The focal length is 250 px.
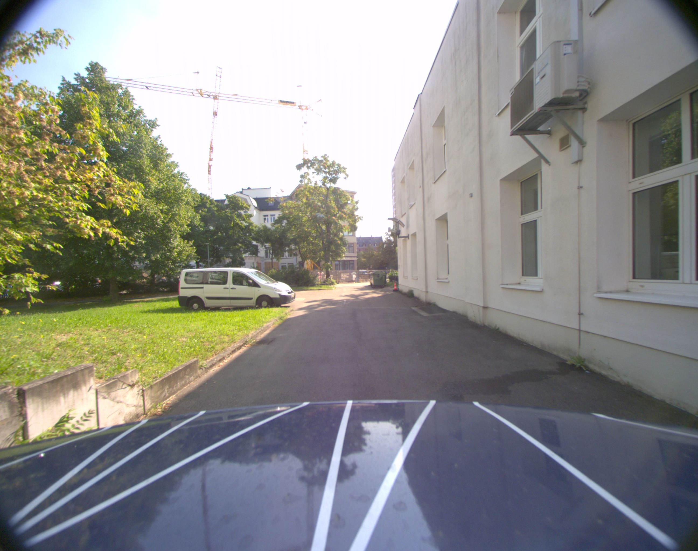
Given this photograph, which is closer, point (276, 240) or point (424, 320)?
point (424, 320)

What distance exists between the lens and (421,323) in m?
6.75

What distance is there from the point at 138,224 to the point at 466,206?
18025mm

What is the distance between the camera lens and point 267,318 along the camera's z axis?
8.21 metres

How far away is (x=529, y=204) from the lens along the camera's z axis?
5166mm

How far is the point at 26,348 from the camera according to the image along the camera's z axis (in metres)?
3.74

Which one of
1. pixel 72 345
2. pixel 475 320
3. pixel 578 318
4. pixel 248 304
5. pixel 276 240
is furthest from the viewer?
pixel 276 240

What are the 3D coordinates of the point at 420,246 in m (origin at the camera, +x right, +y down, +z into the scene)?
(3.10, -1.38, 10.77)

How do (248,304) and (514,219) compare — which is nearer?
(514,219)

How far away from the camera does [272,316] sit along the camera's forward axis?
8474 millimetres

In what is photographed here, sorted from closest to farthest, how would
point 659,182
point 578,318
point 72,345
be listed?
point 659,182
point 578,318
point 72,345

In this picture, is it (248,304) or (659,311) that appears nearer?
(659,311)

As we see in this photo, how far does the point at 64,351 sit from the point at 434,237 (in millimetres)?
9688

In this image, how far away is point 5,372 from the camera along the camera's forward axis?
249 centimetres

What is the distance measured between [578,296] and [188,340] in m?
7.45

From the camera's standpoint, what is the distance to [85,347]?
4247 mm

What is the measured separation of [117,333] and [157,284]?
74.5ft

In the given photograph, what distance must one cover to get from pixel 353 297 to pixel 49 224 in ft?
40.5

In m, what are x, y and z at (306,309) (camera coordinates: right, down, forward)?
(-2.00, 1.41, 11.15)

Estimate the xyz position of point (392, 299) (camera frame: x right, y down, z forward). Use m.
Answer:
(2.06, 1.02, 11.96)

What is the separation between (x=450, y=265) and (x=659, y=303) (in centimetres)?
624

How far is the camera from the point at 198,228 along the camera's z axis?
23825 millimetres

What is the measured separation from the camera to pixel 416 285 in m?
12.2
